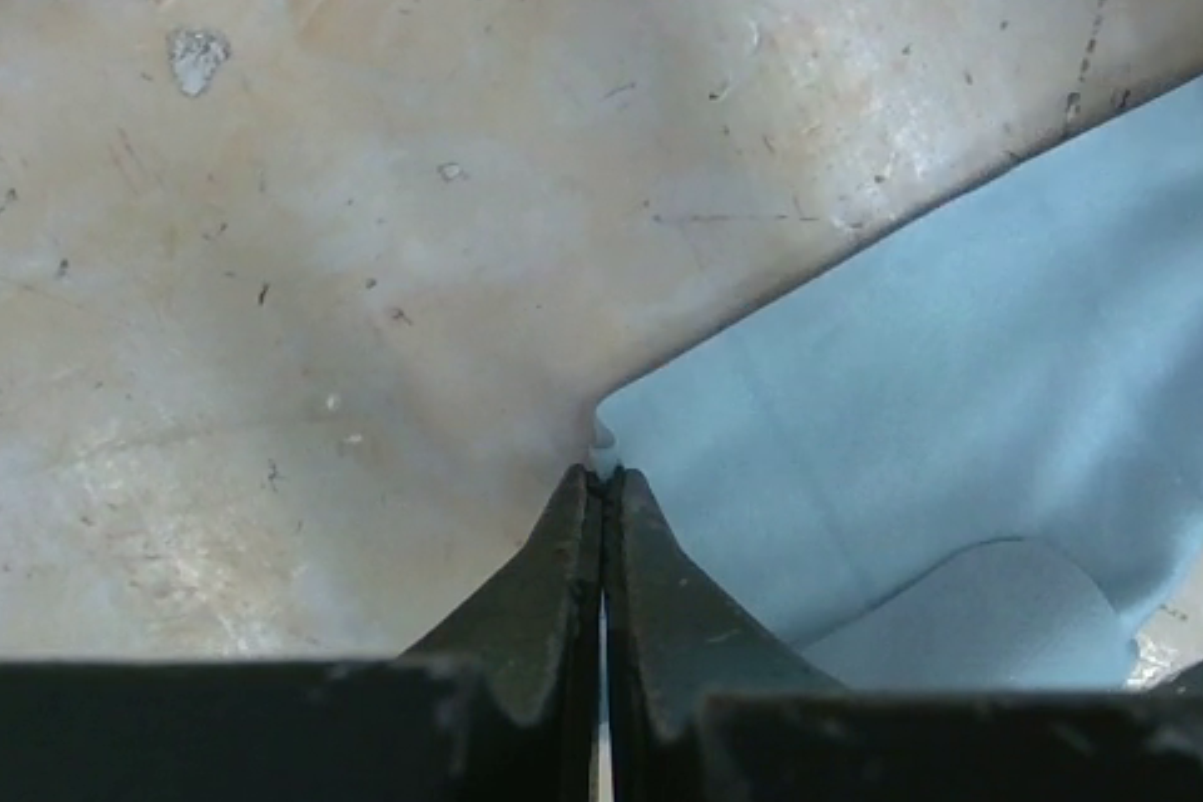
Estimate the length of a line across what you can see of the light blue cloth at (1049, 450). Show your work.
Real size ≈ 7.0 cm
Edges: (919, 222), (1145, 618)
Size in pixels = √((1145 - 919)² + (618 - 222)²) = 456 px
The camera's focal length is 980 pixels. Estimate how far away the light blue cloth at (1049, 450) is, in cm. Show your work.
Depth = focal length × real size / size in pixels = 980 × 7.0 / 456 = 15.0 cm
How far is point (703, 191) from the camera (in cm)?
14.7
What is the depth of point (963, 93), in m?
0.147
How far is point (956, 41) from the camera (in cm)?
14.6
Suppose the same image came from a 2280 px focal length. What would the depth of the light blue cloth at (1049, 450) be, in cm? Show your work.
Depth = focal length × real size / size in pixels = 2280 × 7.0 / 456 = 35.0 cm
